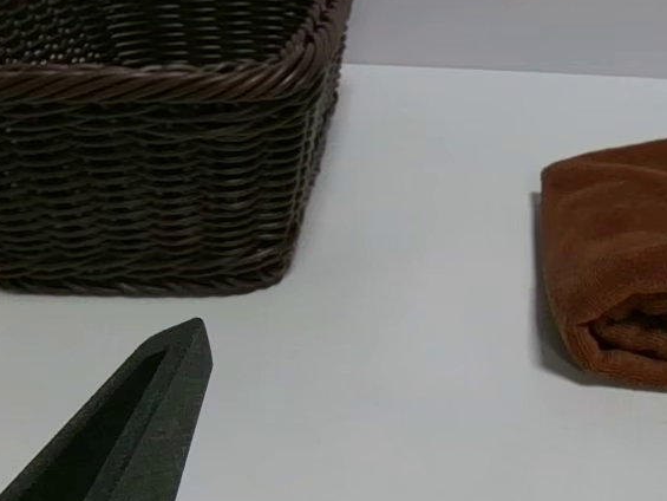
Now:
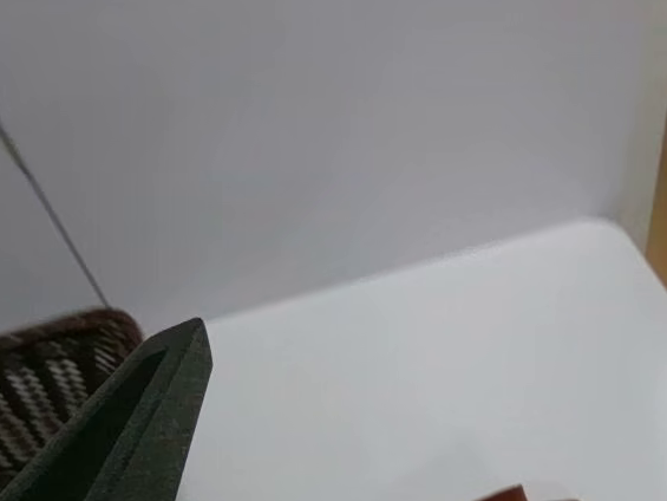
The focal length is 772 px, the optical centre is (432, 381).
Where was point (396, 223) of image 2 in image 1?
[618, 24]
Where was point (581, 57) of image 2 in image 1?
out of view
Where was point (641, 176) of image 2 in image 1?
out of view
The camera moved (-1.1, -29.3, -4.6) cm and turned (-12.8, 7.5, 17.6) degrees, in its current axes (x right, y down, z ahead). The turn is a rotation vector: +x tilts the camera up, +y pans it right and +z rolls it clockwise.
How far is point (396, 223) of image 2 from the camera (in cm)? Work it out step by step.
Same point in image 1: (618, 24)
Lens distortion: small
Corrected for the turn = (618, 24) rotated by (12.8, -7.5, -17.6) degrees = (375, -236)
Shift in y = -236 - 223 = -459 px
Pixels from centre = -236 - 381 = -617 px
Depth = (focal length * move down - pixels from centre * move ahead) / shift = (772 * (-29.3) - (-617) * (-4.6)) / (-459) = (-22619.6 - 2838.2) / (-459) = -25457.8 / (-459) = 55.5 cm
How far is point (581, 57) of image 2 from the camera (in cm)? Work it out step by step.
Same point in image 1: out of view, so can't triangulate
Depth ≈ 49.5 cm
